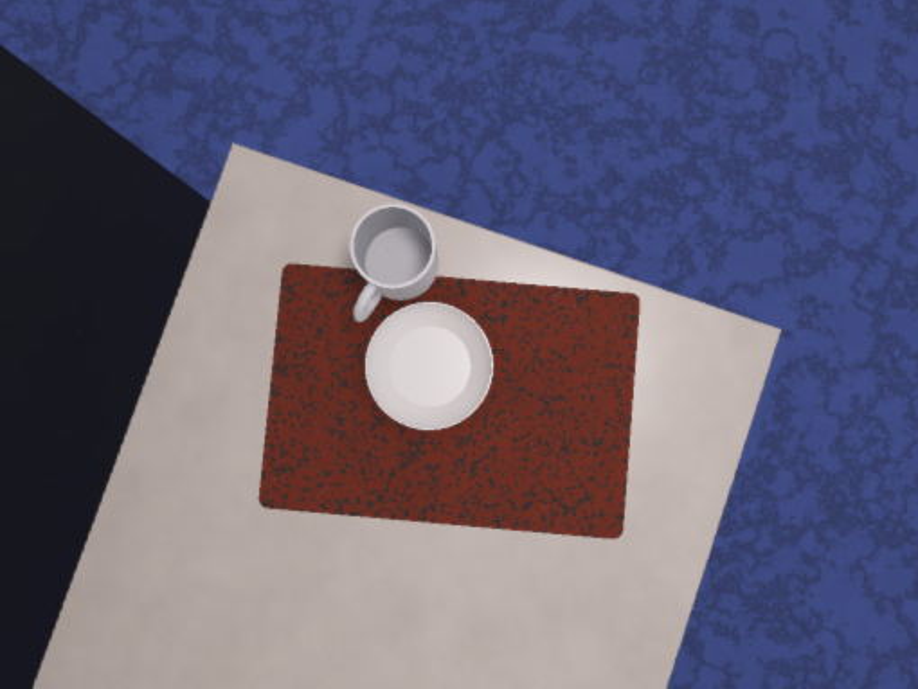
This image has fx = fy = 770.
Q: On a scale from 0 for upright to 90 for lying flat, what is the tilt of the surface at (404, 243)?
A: 90 deg.
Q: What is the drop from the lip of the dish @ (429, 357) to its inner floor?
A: 1 in.
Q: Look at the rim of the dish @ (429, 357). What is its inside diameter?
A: 5 in.
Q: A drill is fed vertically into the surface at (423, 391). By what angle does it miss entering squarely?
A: 0 deg.
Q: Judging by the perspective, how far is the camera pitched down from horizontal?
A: 87 deg.
